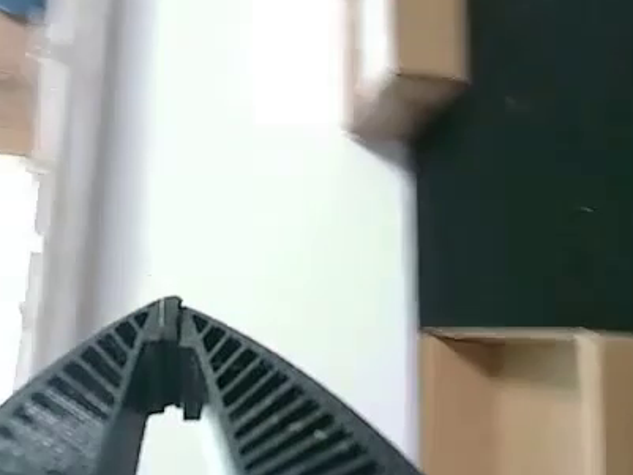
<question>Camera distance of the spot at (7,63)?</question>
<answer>Depth: 594 millimeters.</answer>
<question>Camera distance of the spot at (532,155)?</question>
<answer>Depth: 454 millimeters.</answer>
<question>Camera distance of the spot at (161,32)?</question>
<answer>Depth: 588 millimeters.</answer>
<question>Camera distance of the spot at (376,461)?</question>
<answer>Depth: 89 millimeters.</answer>
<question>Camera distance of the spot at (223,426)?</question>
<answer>Depth: 94 millimeters.</answer>
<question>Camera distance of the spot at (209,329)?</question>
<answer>Depth: 114 millimeters.</answer>
